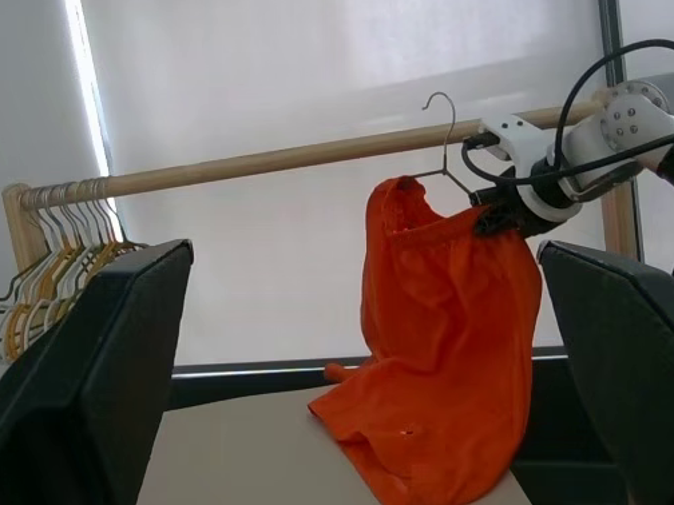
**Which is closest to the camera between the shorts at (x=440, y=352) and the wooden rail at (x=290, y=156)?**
The shorts.

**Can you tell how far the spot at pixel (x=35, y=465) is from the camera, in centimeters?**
6.1 cm.

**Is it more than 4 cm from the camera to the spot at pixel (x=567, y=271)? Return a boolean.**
True

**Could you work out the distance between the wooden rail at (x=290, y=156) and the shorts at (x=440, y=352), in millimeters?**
349 mm.

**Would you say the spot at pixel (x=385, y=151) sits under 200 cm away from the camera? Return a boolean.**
True

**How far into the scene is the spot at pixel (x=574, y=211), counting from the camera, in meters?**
0.443 m.

